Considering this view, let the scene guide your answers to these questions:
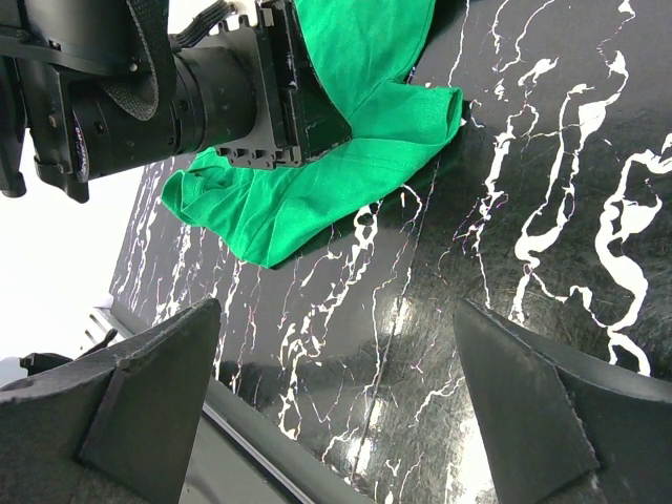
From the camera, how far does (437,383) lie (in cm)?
24.8

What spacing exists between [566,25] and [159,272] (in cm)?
52.8

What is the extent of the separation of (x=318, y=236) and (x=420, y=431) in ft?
0.570

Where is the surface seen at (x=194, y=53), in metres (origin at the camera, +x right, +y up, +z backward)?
(-0.082, 0.115, -0.230)

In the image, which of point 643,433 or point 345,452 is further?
point 345,452

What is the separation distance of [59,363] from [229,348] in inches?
6.93

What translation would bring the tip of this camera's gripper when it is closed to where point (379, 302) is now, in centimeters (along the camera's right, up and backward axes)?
(3.0, -1.3, -14.3)

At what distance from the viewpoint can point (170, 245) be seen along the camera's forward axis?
55.7 centimetres

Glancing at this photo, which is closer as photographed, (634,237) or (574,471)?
(574,471)

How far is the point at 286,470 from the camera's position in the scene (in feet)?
1.064

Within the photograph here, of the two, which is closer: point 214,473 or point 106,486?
point 106,486

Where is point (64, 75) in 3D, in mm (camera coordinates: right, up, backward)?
(-114, 75, -169)

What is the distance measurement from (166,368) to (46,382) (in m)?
0.030

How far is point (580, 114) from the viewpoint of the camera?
0.224m

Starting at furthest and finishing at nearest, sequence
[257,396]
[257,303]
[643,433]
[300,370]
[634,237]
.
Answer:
1. [257,303]
2. [257,396]
3. [300,370]
4. [634,237]
5. [643,433]

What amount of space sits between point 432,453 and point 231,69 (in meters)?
0.253

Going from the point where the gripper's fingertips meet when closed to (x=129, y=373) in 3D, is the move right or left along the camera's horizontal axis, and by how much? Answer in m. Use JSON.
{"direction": "left", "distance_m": 0.043}

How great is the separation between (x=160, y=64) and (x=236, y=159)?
113mm

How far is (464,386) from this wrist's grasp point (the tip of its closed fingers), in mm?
127

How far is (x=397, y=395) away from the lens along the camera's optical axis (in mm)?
266

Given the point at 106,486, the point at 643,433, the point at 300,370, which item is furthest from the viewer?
the point at 300,370

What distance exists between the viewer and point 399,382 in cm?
26.6

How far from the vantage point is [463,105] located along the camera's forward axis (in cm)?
27.8

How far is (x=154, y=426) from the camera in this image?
0.323ft

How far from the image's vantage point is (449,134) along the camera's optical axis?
27.3 cm

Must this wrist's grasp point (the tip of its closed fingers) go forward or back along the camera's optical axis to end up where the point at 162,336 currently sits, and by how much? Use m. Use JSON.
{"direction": "back", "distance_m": 0.042}

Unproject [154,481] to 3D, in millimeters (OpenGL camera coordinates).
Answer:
(-45, -55, -99)
